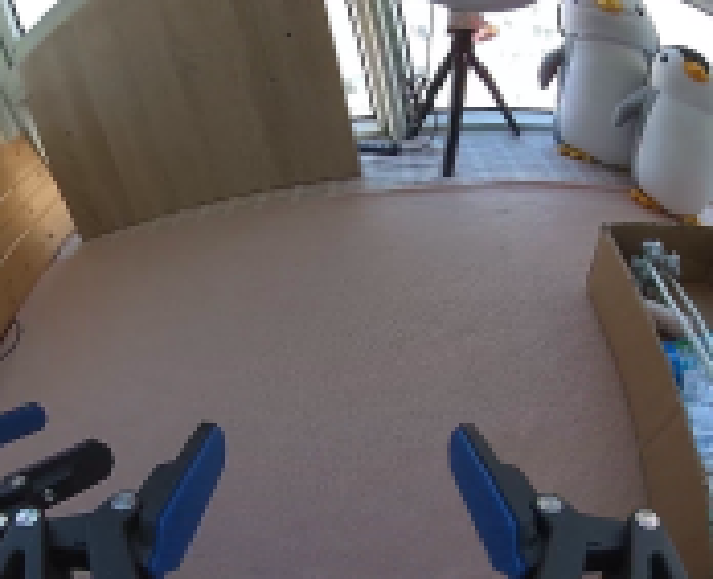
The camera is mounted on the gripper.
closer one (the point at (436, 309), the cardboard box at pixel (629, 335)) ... The cardboard box at pixel (629, 335)
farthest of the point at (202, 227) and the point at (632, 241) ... The point at (202, 227)
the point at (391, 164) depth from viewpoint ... 48 centimetres
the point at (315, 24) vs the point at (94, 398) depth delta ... 7 centimetres
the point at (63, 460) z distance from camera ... 10 centimetres
